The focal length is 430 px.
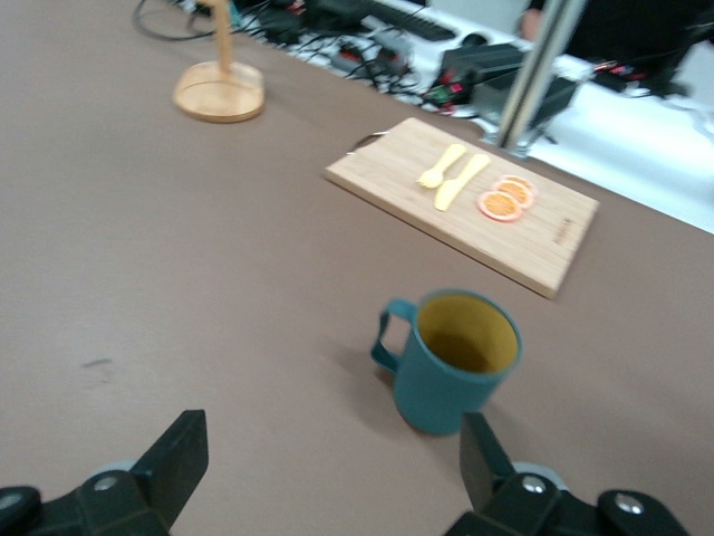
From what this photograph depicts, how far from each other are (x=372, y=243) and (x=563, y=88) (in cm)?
62.5

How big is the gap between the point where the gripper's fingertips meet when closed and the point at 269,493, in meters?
0.184

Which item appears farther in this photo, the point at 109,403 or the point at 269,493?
the point at 109,403

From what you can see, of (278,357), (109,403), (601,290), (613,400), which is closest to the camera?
(109,403)

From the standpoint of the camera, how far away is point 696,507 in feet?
1.158

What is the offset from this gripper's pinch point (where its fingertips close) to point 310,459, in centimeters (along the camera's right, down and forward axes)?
(-2.8, 8.1, 16.7)

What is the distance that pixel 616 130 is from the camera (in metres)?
0.908

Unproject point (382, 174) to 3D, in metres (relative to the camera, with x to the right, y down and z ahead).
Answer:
(0.030, -0.136, 0.598)

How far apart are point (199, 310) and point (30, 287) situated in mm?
157

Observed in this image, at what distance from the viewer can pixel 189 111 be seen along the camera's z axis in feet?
2.161

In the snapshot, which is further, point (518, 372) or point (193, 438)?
point (518, 372)

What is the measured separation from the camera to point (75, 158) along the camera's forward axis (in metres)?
0.549

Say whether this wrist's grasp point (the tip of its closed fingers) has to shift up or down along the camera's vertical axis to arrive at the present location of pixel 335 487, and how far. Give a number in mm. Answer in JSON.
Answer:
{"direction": "down", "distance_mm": 97}

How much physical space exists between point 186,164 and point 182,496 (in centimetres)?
52.3

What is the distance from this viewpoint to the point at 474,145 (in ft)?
2.386

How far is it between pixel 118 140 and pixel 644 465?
2.336 ft

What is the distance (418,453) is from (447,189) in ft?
1.188

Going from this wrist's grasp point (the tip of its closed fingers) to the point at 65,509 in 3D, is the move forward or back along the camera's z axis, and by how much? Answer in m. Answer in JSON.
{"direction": "back", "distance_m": 0.061}

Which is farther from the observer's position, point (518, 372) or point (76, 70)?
point (76, 70)

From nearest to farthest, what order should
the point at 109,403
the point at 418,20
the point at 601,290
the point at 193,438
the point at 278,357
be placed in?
the point at 193,438 < the point at 109,403 < the point at 278,357 < the point at 601,290 < the point at 418,20

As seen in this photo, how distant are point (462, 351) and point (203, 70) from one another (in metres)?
0.682

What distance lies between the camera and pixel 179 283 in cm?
43.3

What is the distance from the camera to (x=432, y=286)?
1.590ft

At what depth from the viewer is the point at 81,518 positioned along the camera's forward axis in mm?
95

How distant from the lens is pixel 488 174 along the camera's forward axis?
639 millimetres

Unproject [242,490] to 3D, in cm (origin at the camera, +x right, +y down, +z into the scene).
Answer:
(-8.5, 15.7, 30.9)

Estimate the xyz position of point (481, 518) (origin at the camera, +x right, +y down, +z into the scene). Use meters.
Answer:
(0.024, 0.050, 0.087)
